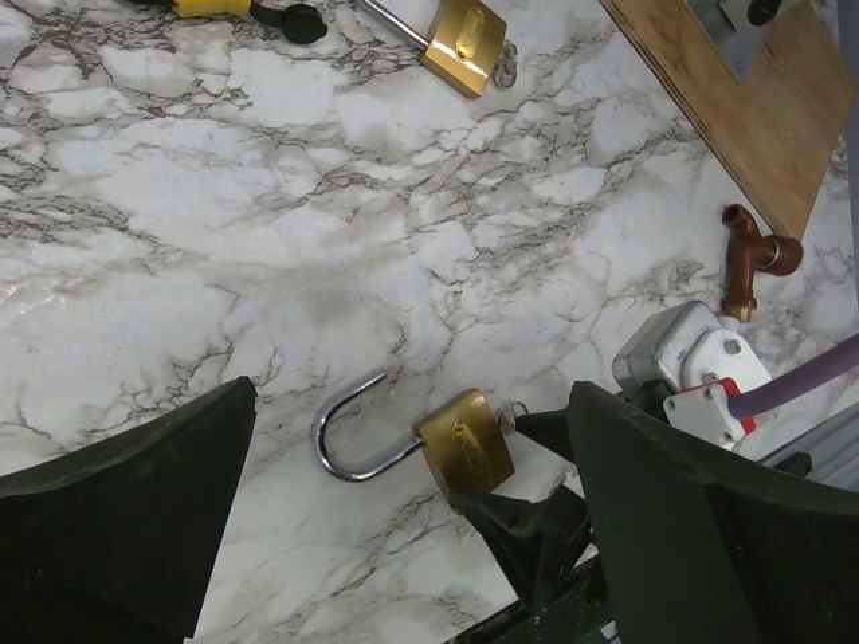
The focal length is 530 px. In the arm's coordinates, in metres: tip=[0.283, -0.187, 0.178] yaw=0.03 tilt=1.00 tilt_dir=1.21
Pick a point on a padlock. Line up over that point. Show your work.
Padlock: pixel (466, 50)
Going straight down, the gripper lands at: (272, 367)
Gap right in the picture: about 0.113 m
Gap up in the picture: about 0.197 m
Picture right, in the arm's axes = (cos(yaw), sin(yaw)) = (cos(0.03), sin(0.03)) = (1.000, 0.030)
Picture up, in the arm's axes = (-sin(yaw), cos(yaw)) = (-0.030, 1.000)
Move = gap right * picture right + gap up * picture up = 0.113 * (1.000, 0.030) + 0.197 * (-0.030, 1.000) = (0.107, 0.200) m
Target = tip + move = (0.283, -0.187) + (0.107, 0.200) = (0.390, 0.013) m
Length of the move = sqrt(0.107^2 + 0.200^2) = 0.227 m
Already lined up (within 0.02 m)? 0.227 >= 0.02, so no
